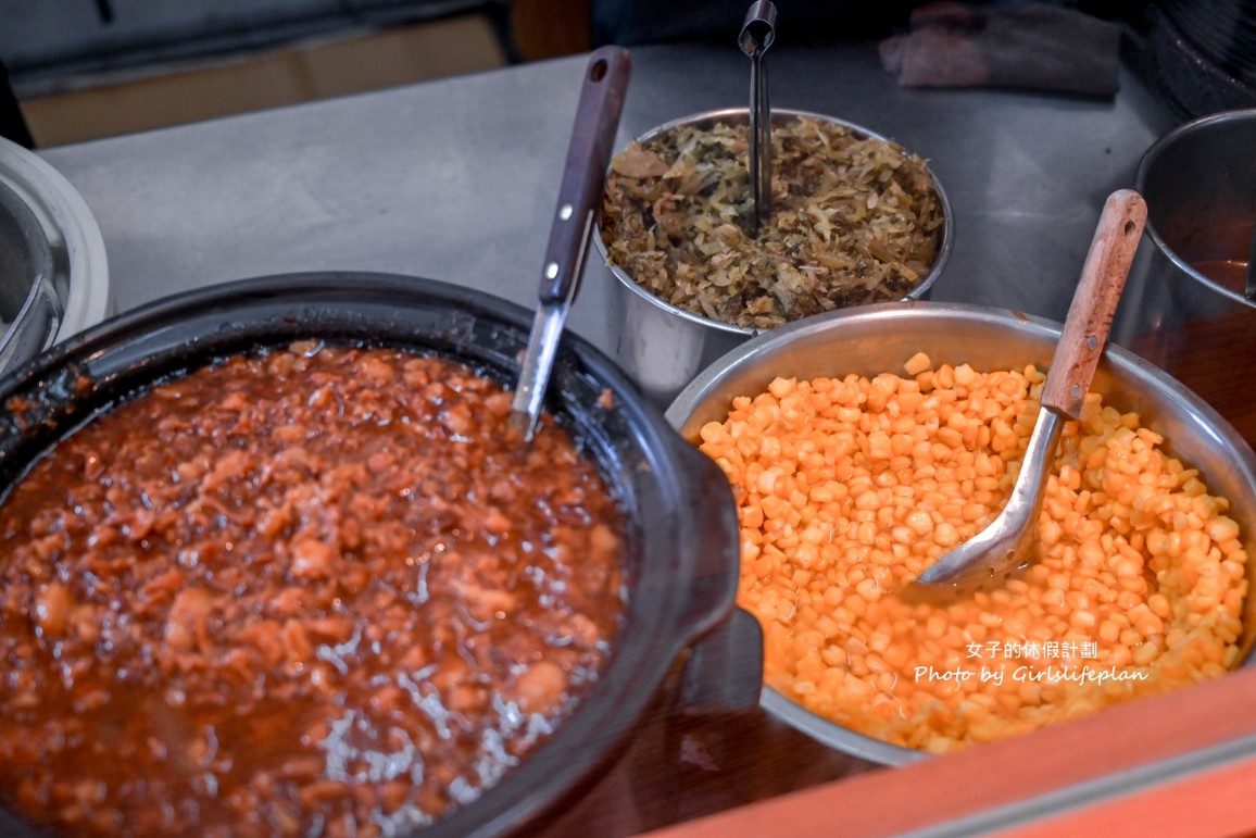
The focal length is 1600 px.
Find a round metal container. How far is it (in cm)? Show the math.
Position in the image: (690, 335)
Endpoints: (617, 360), (888, 141)
Span in pixels = √((888 - 617)² + (360 - 141)²) = 348 px
Actual span ≈ 16.8 cm
Depth = focal length × actual span / span in pixels = 1600 × 16.8 / 348 = 77.2 cm
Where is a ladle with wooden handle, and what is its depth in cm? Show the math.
Position in the image: (1053, 401)
Endpoints: (974, 586), (1140, 198)
Span in pixels = √((1140 - 974)² + (586 - 198)²) = 422 px
Actual span ≈ 18.2 cm
Depth = focal length × actual span / span in pixels = 1600 × 18.2 / 422 = 69.0 cm
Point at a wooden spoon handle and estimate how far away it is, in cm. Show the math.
Position in the image: (1094, 303)
Endpoints: (1059, 411), (1132, 190)
Span in pixels = √((1132 - 1059)² + (411 - 190)²) = 233 px
Actual span ≈ 10.1 cm
Depth = focal length × actual span / span in pixels = 1600 × 10.1 / 233 = 69.4 cm
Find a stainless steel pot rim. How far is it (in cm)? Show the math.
Position in the image: (933, 311)
Endpoints: (702, 371), (1234, 432)
Span in pixels = √((1234 - 702)² + (432 - 371)²) = 535 px
Actual span ≈ 24.5 cm
Depth = focal length × actual span / span in pixels = 1600 × 24.5 / 535 = 73.3 cm
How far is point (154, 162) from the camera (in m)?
0.738
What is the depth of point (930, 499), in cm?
70.9
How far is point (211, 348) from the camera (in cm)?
60.9
